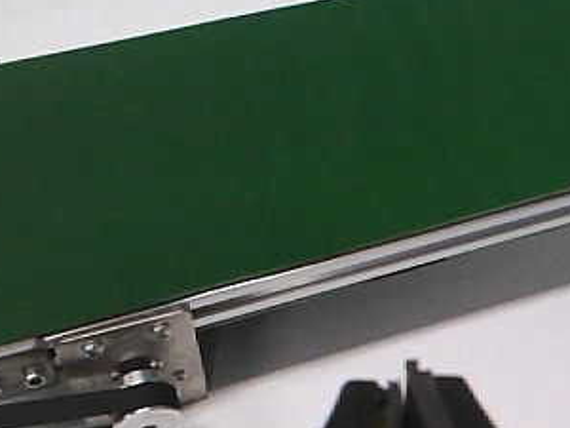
From where the picture was taken, pixel (x=563, y=417) is about 38.3 centimeters away.
The distance from the camera to pixel (x=436, y=8) is 44.7 centimeters.
The scene depth at pixel (x=335, y=204) is 37.6 centimeters.
Comparing pixel (x=69, y=14) with pixel (x=190, y=116), the object at greater depth is pixel (x=69, y=14).
The depth of pixel (x=204, y=48) is 44.0 centimeters.
